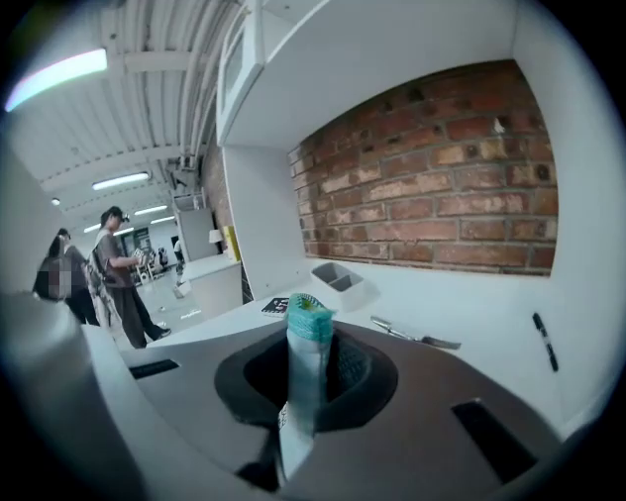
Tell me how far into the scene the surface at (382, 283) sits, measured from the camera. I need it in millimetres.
363 millimetres.
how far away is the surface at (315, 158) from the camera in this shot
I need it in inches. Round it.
20 inches, roughly.
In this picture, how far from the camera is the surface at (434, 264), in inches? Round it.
Somewhere near 13 inches.
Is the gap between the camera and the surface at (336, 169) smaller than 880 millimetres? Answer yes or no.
yes
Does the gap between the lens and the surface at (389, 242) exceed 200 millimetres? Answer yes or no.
yes
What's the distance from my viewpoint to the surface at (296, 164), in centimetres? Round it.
The surface at (296, 164) sits about 59 centimetres away.
